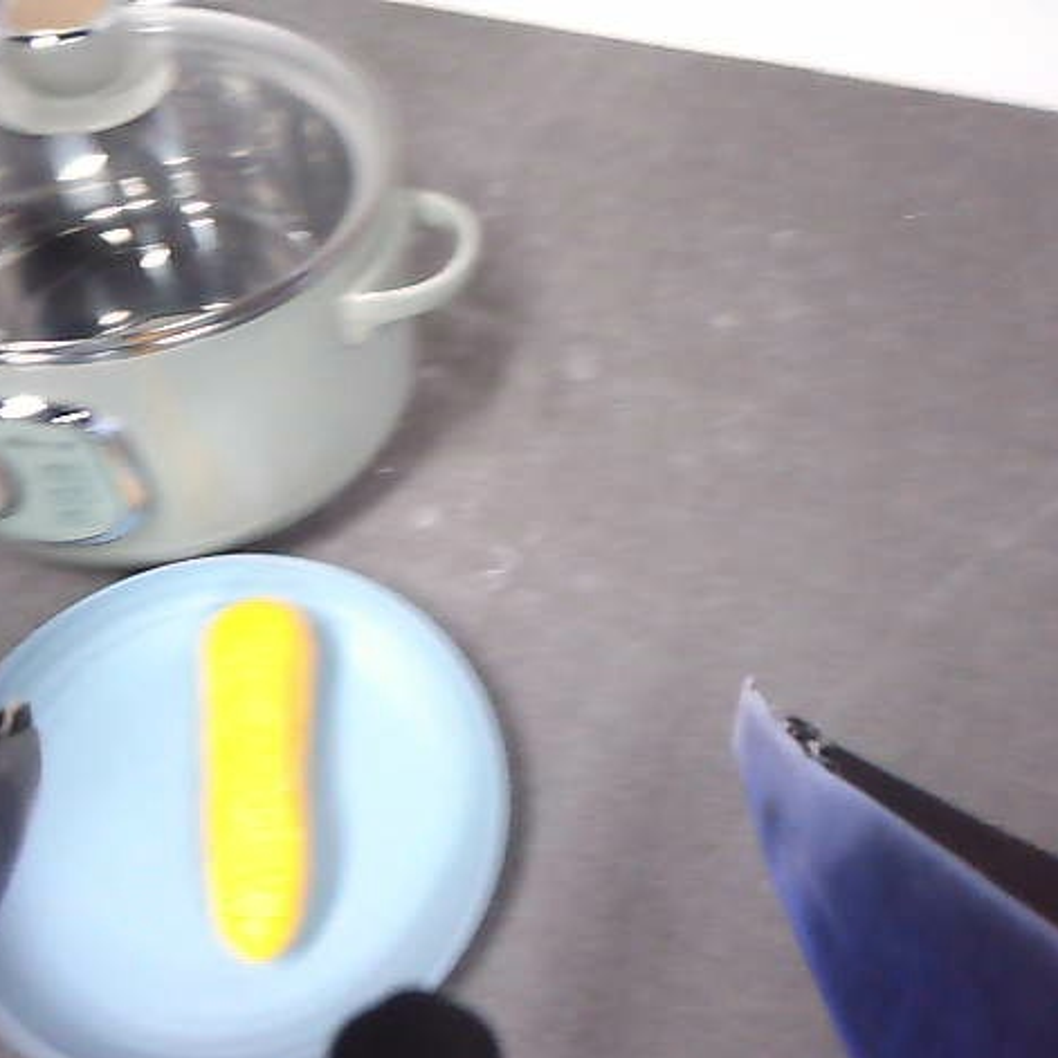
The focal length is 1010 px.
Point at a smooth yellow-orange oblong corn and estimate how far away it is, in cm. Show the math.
Pixel: (257, 652)
Endpoints: (258, 598), (258, 960)
Apparent size = 960 - 598 = 362 px
Real size ≈ 12.8 cm
Distance = focal length × real size / apparent size = 1010 × 12.8 / 362 = 35.7 cm
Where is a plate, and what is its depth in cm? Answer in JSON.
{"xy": [102, 976], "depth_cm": 33.3}
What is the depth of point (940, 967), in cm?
9.0
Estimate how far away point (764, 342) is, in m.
0.518
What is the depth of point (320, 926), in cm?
34.1
